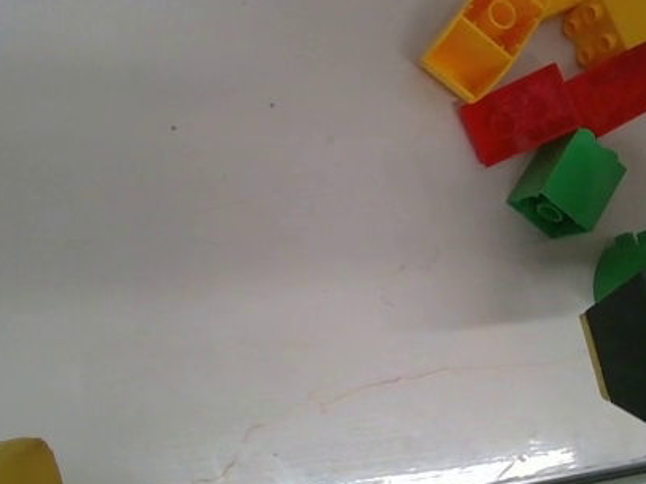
**Question:** Mirror this picture across its horizontal midline: is the small green plastic brick near (x=562, y=193) now left or right of centre?
(A) right (B) left
**Answer:** A

**Question:** To slide the small green plastic brick near (x=562, y=193) toward the centre of the photo, which side of it should you push on, right or left?
(A) left (B) right
**Answer:** B

**Question:** If the yellow lego near (x=630, y=13) is the target, is a rightward correction in the camera view the wrong move?
(A) no (B) yes
**Answer:** A

**Question:** If the photo is cropped starting at the lower edge, would the yellow lego near (x=630, y=13) be removed before the small green plastic brick near (x=562, y=193)?
(A) yes (B) no
**Answer:** B

